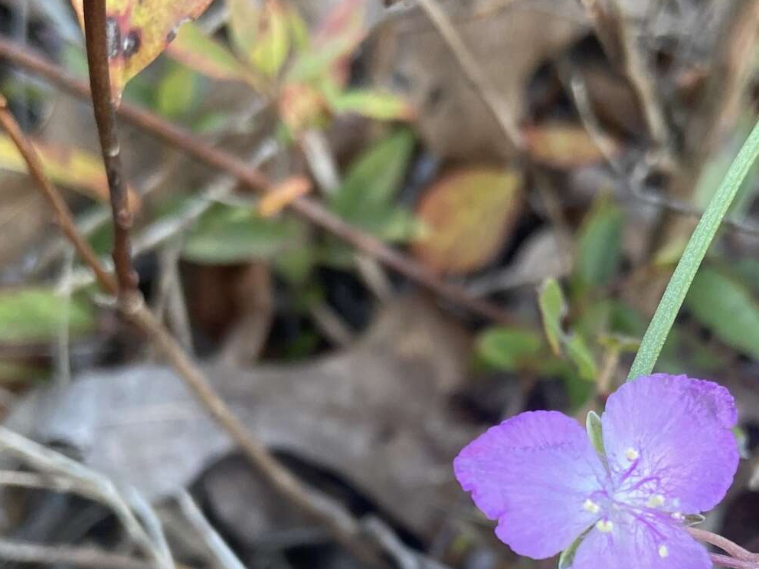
<question>Of the bare stick at 178,144 and the narrow green leaf at 751,156, which one is farther from the camera? Answer in a sentence.</question>
<answer>Checking the narrow green leaf at 751,156 against the bare stick at 178,144, the farther from the camera turns out to be the bare stick.</answer>
<question>The dry brown leaf at 285,412 or the purple flower: which one is farther away from the camera? Answer in a sentence.</question>
<answer>Measured from the camera, the farther of the dry brown leaf at 285,412 and the purple flower is the dry brown leaf.</answer>
